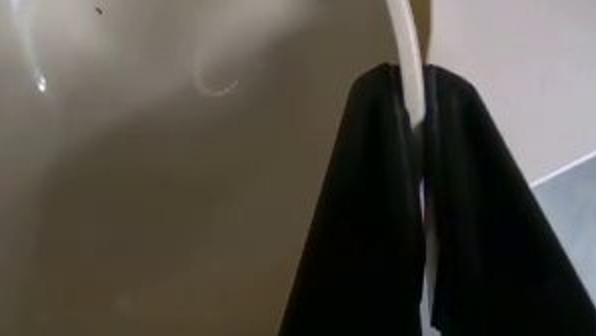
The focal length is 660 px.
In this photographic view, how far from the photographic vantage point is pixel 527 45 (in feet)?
0.62

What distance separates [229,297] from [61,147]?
6.6 centimetres

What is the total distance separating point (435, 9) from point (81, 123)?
109mm

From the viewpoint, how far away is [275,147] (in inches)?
6.97

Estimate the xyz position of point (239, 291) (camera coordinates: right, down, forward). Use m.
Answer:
(-0.014, 0.031, 0.171)

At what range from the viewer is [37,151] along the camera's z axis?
0.19 metres

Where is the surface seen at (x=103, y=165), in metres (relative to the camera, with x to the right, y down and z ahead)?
(-0.054, -0.001, 0.192)

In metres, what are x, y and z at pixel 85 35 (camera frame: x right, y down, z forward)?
(-0.060, -0.038, 0.191)

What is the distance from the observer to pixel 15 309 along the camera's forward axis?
0.570 ft

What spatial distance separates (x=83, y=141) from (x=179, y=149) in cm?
2.8

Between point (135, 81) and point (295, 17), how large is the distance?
2.11 inches

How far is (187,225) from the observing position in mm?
186

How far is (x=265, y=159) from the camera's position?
0.18m

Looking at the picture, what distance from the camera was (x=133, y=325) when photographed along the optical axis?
17.4cm

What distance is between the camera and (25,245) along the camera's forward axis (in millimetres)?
183

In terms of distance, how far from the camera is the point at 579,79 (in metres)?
0.19

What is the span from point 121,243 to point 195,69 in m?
0.05

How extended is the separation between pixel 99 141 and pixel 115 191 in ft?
0.05
